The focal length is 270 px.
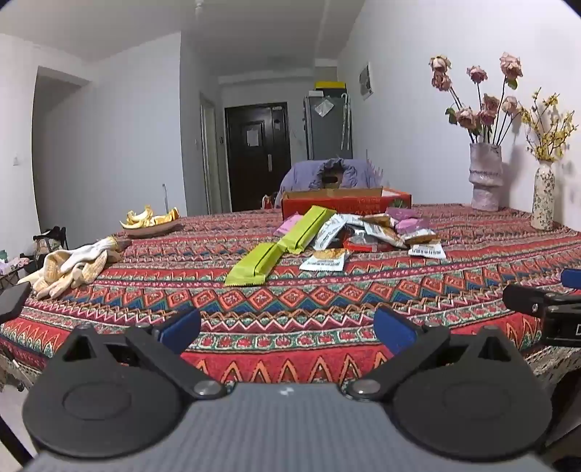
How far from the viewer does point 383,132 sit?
2063 millimetres

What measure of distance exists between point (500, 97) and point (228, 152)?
4.718m

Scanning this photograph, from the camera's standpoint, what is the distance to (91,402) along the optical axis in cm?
4.1

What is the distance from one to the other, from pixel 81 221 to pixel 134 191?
1029 mm

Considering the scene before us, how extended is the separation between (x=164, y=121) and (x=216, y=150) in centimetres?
170.7

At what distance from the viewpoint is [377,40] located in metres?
1.748

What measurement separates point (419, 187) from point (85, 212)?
375.3 centimetres

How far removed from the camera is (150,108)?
8.411 ft

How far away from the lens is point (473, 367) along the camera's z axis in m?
0.055

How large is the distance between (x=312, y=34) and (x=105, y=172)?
315.7 cm

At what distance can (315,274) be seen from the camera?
37.1cm

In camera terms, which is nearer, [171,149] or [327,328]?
[327,328]

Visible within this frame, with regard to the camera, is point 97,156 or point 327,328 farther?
point 97,156

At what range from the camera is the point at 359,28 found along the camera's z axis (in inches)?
82.23

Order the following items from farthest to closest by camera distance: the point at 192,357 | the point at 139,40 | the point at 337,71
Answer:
the point at 337,71 > the point at 139,40 > the point at 192,357

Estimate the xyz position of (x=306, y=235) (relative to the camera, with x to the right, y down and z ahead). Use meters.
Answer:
(0.032, -0.012, 0.486)

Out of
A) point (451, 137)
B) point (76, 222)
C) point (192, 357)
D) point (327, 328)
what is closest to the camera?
point (192, 357)

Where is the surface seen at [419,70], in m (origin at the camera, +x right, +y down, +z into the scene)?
(0.786, -1.031, 1.255)

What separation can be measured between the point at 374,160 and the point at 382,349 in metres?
2.482

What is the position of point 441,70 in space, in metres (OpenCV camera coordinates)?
(0.496, -0.557, 0.650)

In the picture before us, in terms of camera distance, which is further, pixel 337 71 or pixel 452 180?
pixel 337 71

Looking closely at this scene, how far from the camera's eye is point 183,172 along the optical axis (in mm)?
2812

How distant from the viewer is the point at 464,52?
797 millimetres
